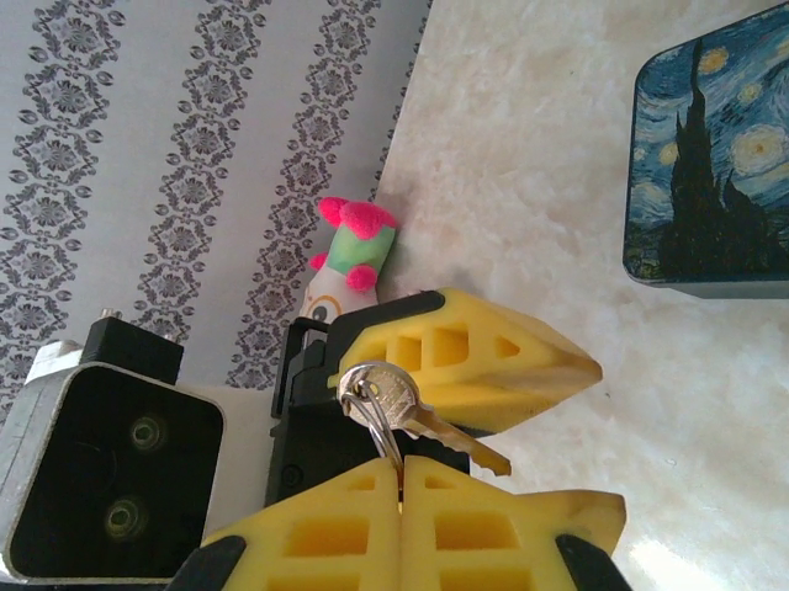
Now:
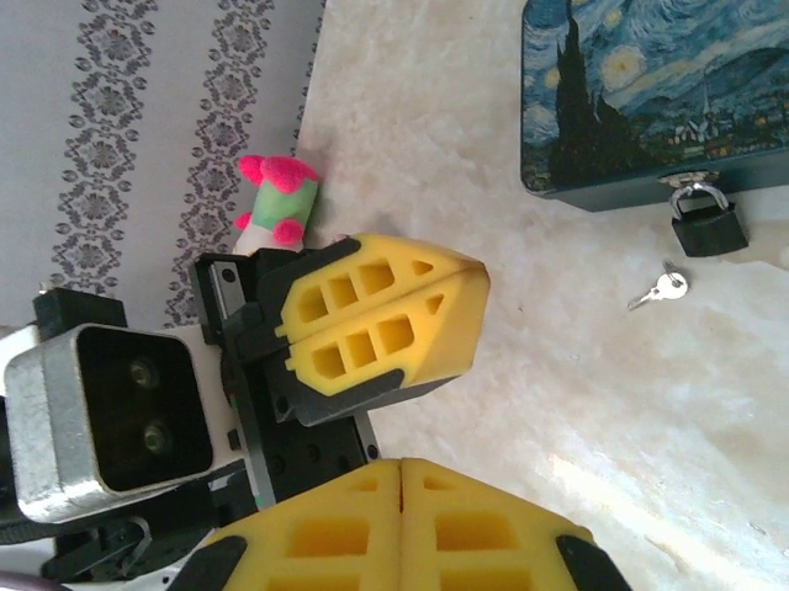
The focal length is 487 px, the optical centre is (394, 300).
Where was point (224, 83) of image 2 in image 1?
[313, 125]
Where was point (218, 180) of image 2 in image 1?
[298, 218]
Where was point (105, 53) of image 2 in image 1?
[205, 96]
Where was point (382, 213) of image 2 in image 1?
[460, 269]
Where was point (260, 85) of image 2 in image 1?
[347, 127]
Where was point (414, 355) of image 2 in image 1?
hidden
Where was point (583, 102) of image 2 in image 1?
[706, 184]
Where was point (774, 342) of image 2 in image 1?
out of view
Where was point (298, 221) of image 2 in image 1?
[373, 267]
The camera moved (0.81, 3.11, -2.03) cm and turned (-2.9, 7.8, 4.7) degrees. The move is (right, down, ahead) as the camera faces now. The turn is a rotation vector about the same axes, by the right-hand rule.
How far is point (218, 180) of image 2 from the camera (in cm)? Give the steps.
Same point in image 1: (298, 218)
Lens distortion: small
With the camera's turn undone = (298, 218) rotated by (2.9, -7.8, -4.7) degrees = (218, 200)
Parallax in y = 200 - 180 = 20 px
Pixels from centre = 200 - 300 = -100 px
Depth = (focal length * move down - pixels from centre * move ahead) / parallax = (487 * 3.11 - (-100) * (-2.03)) / 20 = (1514.57 - 203) / 20 = 1311.57 / 20 = 65.6 cm
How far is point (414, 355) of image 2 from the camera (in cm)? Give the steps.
Same point in image 1: hidden, so can't triangulate
Depth ~ 13.9 cm
